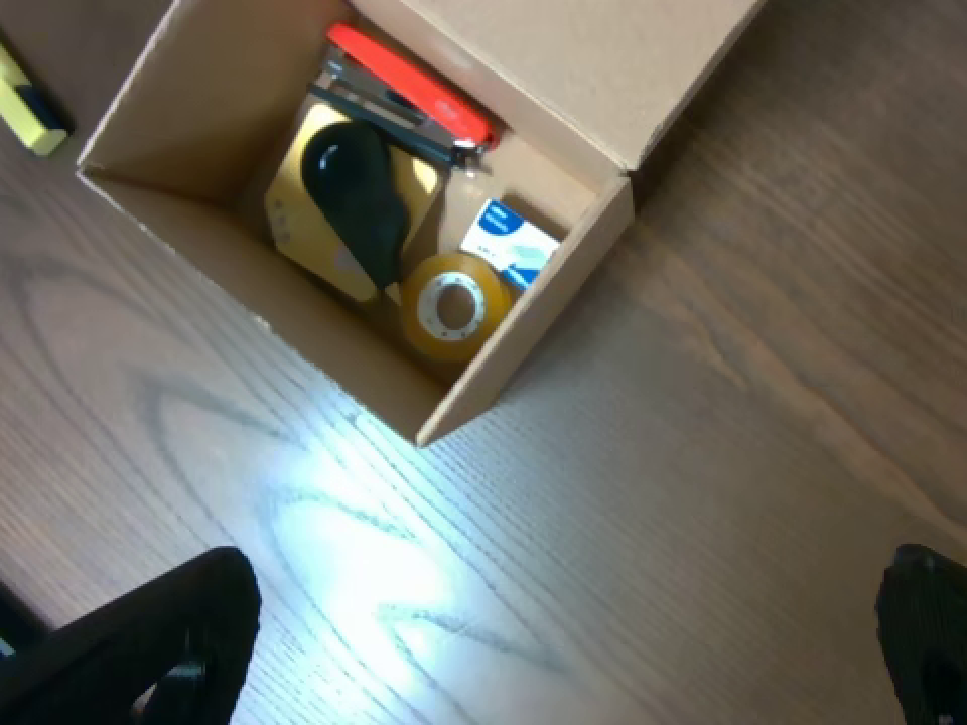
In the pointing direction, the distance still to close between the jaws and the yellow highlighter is 31.9cm.
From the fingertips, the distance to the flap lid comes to 20.2cm.
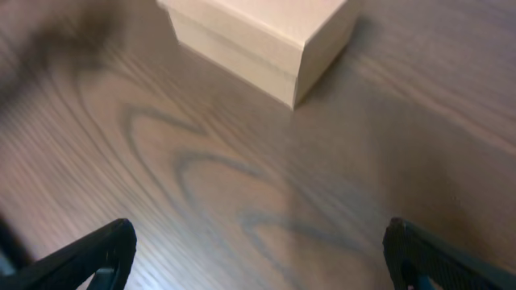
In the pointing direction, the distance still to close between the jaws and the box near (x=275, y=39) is 17.3cm.
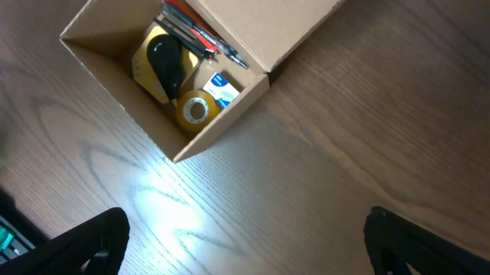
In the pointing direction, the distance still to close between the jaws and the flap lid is 18.4cm.
